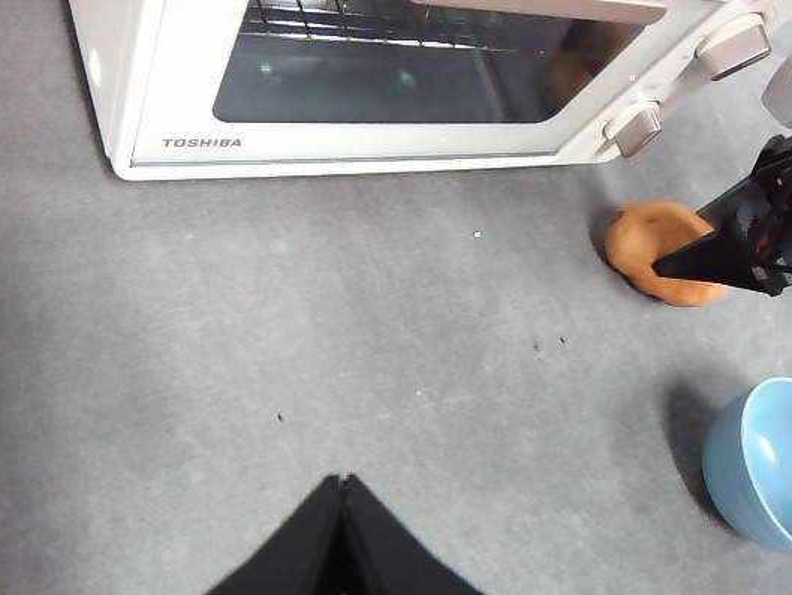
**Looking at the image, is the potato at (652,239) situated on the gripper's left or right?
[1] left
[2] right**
2

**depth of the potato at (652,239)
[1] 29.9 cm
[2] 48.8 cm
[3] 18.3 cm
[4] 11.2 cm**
2

